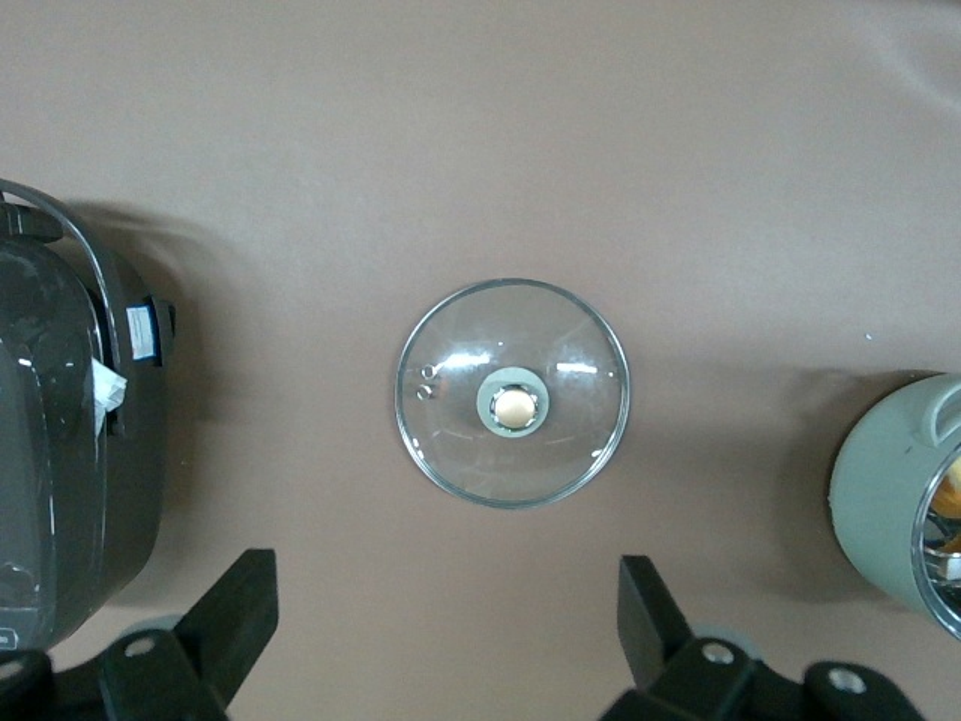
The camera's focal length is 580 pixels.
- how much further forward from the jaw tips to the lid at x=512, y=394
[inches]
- Roughly 14.9 in
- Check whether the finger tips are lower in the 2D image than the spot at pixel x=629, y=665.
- No
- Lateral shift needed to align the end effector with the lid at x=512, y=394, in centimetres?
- 3.5 cm right
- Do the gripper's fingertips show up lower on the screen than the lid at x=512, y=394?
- Yes
